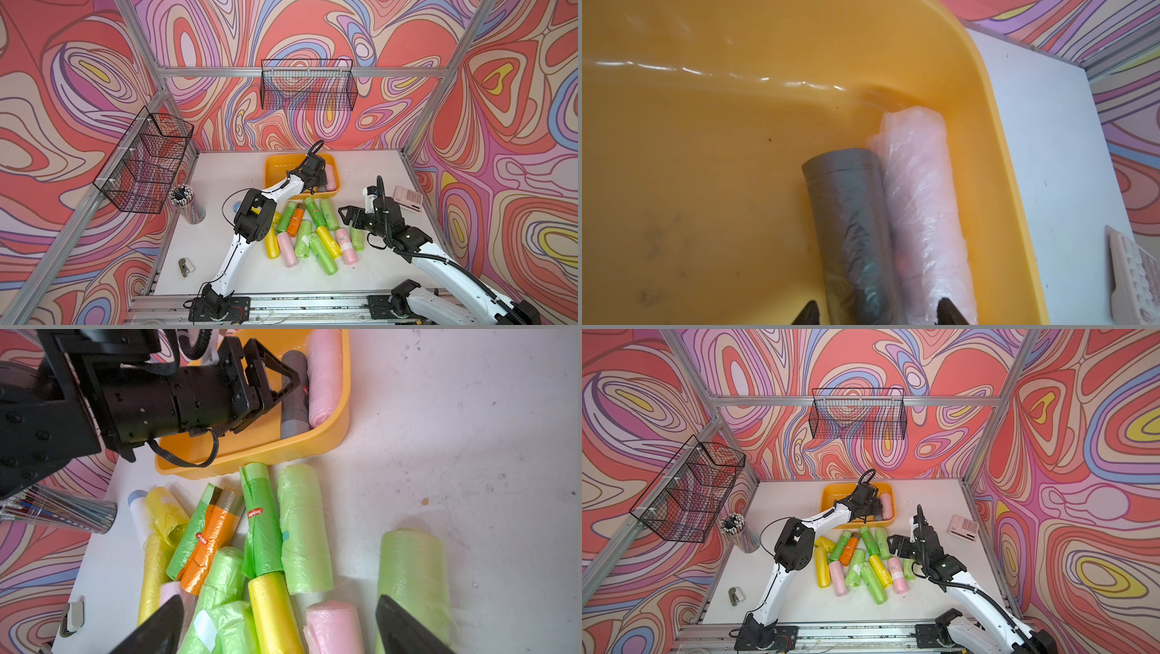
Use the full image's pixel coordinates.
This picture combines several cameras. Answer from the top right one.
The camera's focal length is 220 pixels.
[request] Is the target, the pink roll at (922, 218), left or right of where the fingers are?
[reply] Aligning the TCP with the pink roll at (922, 218) requires a shift to the right.
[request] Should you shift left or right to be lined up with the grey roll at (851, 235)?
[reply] Relative to the end effector, the grey roll at (851, 235) falls on the left.
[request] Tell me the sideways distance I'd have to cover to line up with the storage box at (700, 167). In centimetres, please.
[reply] To line the gripper up with the storage box at (700, 167), it needs to move 9.7 cm left.
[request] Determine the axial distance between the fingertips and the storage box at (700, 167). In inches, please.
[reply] Depth-wise, along the approach, the storage box at (700, 167) lies in front of the fingers by 1.9 in.
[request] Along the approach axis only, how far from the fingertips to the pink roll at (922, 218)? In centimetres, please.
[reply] Moving straight along its axis, the tool tip reaches the level of the pink roll at (922, 218) after 4.5 cm.
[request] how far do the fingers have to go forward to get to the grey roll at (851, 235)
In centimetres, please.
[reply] Counting only the direction the gripper points, the grey roll at (851, 235) is ahead of the jaw tips by 2.6 cm.
